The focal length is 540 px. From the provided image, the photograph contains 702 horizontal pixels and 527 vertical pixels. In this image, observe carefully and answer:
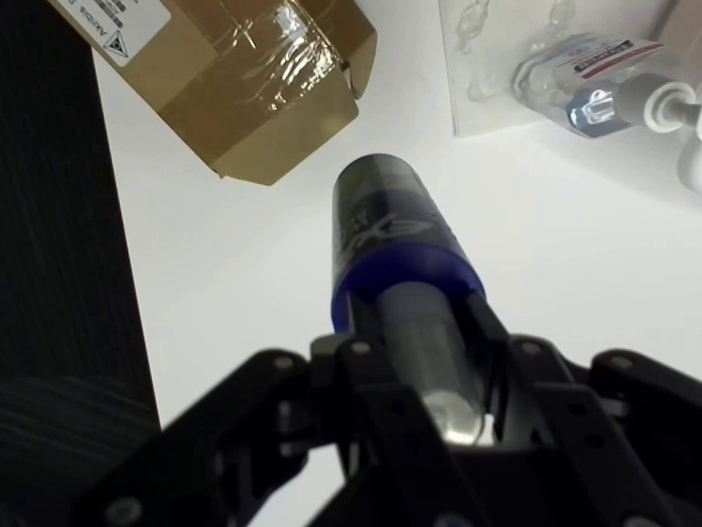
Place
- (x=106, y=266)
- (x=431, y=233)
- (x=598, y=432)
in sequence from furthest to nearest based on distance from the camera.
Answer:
(x=106, y=266) → (x=431, y=233) → (x=598, y=432)

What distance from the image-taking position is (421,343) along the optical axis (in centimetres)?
14.8

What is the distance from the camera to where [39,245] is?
126.3 cm

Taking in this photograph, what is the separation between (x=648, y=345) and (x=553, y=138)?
0.254 m

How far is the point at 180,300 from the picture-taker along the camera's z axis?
0.496 meters

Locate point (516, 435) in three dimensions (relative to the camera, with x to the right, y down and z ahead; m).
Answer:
(0.035, 0.037, 0.117)

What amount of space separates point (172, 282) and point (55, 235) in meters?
0.949

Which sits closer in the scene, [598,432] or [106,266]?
[598,432]

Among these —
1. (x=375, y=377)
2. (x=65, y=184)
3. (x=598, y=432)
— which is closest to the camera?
(x=598, y=432)

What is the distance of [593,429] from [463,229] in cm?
39.9

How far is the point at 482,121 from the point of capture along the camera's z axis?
437 mm

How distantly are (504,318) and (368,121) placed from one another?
0.785 feet

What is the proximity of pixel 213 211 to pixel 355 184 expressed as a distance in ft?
0.778

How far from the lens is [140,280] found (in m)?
0.483

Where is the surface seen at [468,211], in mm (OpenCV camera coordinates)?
(102, -46, 476)

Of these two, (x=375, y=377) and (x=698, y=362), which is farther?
(x=698, y=362)

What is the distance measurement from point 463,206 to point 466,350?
33.4 centimetres

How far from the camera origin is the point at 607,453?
88 millimetres

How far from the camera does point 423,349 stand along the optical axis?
146mm

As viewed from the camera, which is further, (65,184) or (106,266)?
(106,266)

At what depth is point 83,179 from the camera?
1.197 metres

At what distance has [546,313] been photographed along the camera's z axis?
1.756 ft

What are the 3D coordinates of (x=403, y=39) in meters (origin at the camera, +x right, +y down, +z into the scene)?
(0.038, -0.166, 0.403)
